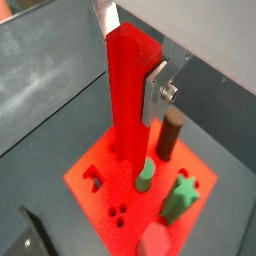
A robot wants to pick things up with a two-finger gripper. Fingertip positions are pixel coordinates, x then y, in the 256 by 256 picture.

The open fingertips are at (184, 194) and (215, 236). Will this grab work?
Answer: No

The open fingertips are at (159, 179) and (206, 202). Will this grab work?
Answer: Yes

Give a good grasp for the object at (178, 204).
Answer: [[165, 180], [194, 218]]

